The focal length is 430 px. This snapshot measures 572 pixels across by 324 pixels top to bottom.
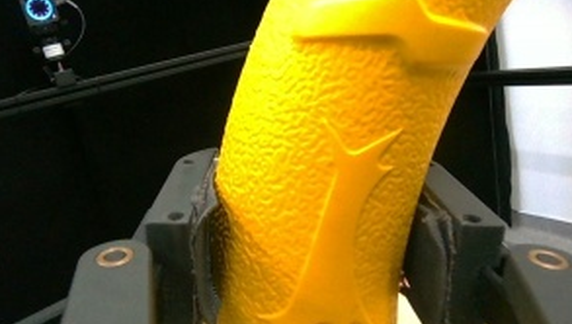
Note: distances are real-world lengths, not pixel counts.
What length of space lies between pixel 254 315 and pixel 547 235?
193.9cm

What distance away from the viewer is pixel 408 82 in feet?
0.239

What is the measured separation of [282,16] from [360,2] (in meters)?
0.014

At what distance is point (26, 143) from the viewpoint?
1034 mm

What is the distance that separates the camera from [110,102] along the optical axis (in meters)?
1.130

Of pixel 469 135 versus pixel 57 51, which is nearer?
pixel 57 51

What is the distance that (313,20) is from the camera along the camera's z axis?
72 millimetres

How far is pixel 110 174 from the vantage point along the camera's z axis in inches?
45.91

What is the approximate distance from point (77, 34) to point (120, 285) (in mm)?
1156

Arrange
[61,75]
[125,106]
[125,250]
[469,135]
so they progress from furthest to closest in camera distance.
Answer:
[469,135] → [125,106] → [61,75] → [125,250]

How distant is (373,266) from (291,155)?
0.027m

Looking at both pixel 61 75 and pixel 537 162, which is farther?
pixel 537 162

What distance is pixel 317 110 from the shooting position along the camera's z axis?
0.243ft

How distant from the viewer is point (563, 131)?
5.153 feet

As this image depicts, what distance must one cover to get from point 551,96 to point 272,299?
1.774 meters

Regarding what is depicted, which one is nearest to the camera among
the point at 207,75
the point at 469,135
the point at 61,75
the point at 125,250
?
the point at 125,250

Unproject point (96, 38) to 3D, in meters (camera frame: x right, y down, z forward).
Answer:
(-0.499, -0.327, 1.091)

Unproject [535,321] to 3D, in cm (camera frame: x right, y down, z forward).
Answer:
(3.6, 2.3, 6.2)

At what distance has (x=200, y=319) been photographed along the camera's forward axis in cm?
8.2

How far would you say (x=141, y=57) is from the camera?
1.161m

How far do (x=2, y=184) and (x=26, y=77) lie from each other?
27.2 centimetres

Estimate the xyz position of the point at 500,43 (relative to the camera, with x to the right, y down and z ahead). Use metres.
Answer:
(0.808, -0.446, 1.625)

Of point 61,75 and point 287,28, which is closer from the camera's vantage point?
point 287,28
